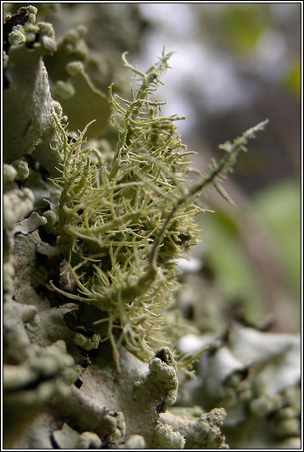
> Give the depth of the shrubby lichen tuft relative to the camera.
I'd estimate 0.060 m.
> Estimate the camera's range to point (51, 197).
0.067 m from the camera.
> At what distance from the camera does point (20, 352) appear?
The camera is 0.053 m from point (20, 352).
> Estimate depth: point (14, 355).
Roughly 0.053 m.
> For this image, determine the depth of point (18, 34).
Maybe 0.060 m.
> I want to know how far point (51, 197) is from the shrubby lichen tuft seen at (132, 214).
Looks like 0.011 m.
